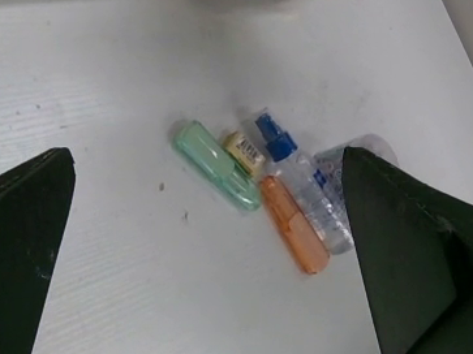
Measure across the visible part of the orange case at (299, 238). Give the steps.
Physical size ≈ 8.5 cm
Edge pixels: (262, 181), (321, 271)
Size in the image = √((321 - 262)² + (271 - 181)²) = 108 px
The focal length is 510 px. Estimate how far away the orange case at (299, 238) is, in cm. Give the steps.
Depth = focal length × physical size / size in the image = 510 × 8.5 / 108 = 40.1 cm
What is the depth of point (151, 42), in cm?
39.6
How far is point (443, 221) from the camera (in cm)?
8.6
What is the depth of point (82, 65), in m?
0.352
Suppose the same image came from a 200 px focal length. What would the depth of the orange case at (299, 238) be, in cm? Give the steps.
Depth = focal length × physical size / size in the image = 200 × 8.5 / 108 = 15.7 cm
